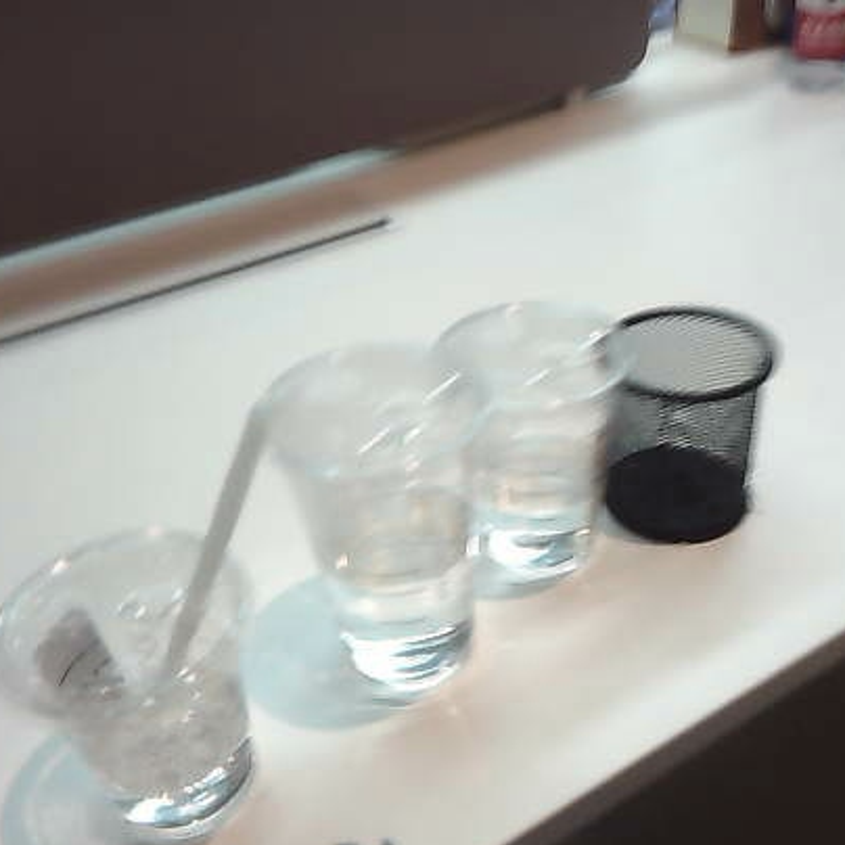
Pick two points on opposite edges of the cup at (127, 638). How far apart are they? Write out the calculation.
True size ~ 12.1 cm
Endpoints: (53, 560), (252, 769)
Size in pixels = sqrt((252 - 53)**2 + (769 - 560)**2) = 289 px
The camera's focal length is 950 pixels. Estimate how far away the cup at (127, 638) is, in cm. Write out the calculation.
Distance from the camera = focal length * true size / size in pixels = 950 * 12.1 / 289 = 39.8 cm
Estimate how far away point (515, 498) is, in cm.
47.1
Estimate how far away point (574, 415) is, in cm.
43.8
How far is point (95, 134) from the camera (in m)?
0.822
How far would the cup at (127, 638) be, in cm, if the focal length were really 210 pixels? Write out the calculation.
Distance from the camera = focal length * true size / size in pixels = 210 * 12.1 / 289 = 8.8 cm
